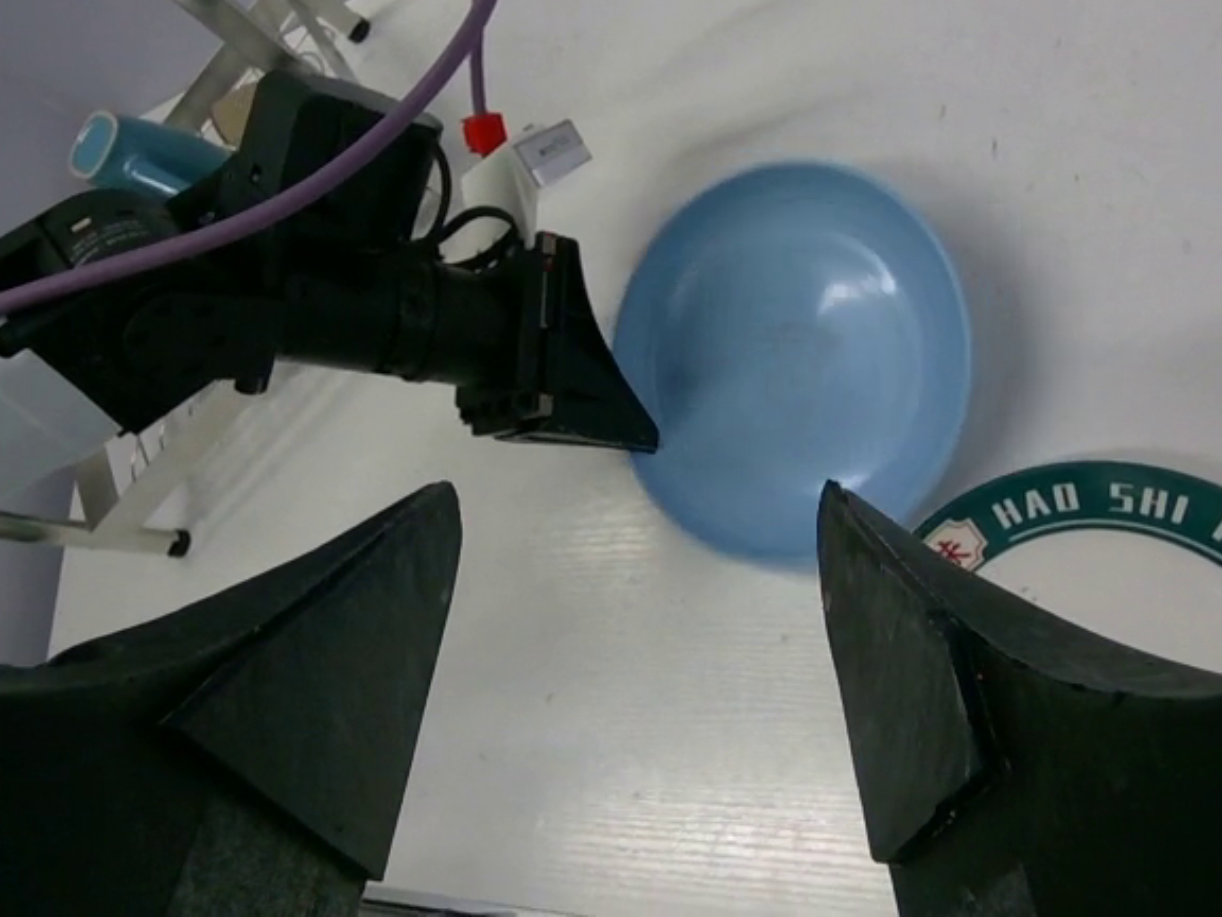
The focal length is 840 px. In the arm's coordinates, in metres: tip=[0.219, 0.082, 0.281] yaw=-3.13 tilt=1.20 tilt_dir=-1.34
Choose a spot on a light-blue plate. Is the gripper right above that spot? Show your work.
Light-blue plate: at (796, 334)
Going straight down, the gripper lands at: (957, 581)
Offset right in the image ≈ -0.070 m
Offset up in the image ≈ 0.130 m
Image right, in the arm's axes = (cos(yaw), sin(yaw)) = (cos(-3.13), sin(-3.13)) = (-1.000, -0.012)
Image up, in the arm's axes = (-sin(yaw), cos(yaw)) = (0.012, -1.000)
Move = offset right · image right + offset up · image up = -0.070 · (-1.000, -0.012) + 0.130 · (0.012, -1.000) = (0.072, -0.129) m
Target = tip + move = (0.219, 0.082) + (0.072, -0.129) = (0.291, -0.047) m
Length of the move = √(0.072² + (-0.129)²) = 0.148 m
Lined up (within 0.02 m)? 0.148 ≥ 0.02, so no
